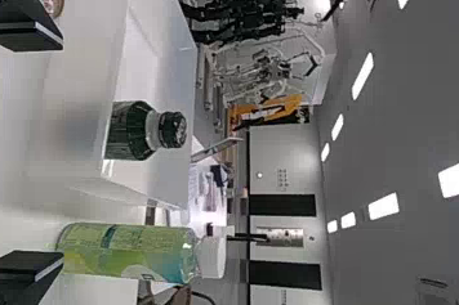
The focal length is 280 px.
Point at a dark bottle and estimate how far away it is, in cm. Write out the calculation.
Pixel: (146, 130)
Edges: (144, 158), (148, 106)
Apparent span = sqrt((148 - 144)**2 + (158 - 106)**2) = 52 px
Physical span ~ 5.5 cm
Distance from the camera = focal length * physical span / apparent span = 280 * 5.5 / 52 = 29.6 cm
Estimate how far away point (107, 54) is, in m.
0.279
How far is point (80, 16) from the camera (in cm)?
31.3
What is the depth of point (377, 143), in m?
4.615
